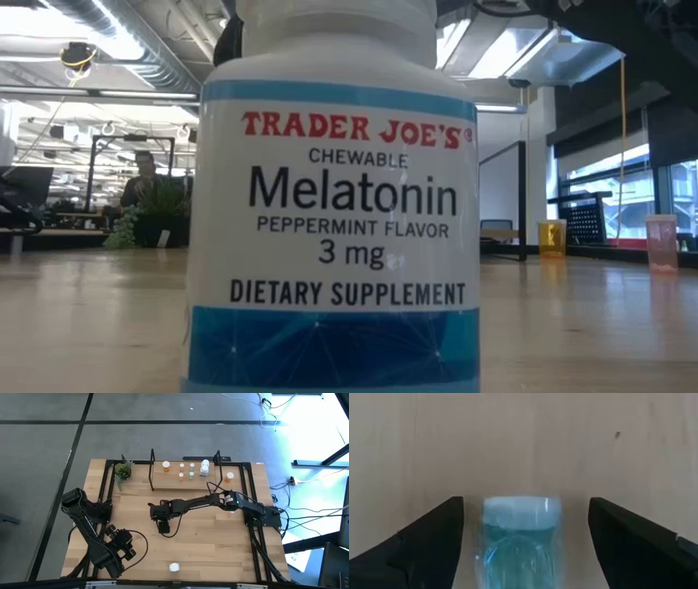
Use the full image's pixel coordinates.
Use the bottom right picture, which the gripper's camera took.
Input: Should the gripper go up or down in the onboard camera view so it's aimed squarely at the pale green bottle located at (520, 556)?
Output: down
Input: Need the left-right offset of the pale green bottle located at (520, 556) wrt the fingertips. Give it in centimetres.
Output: left 0.2 cm
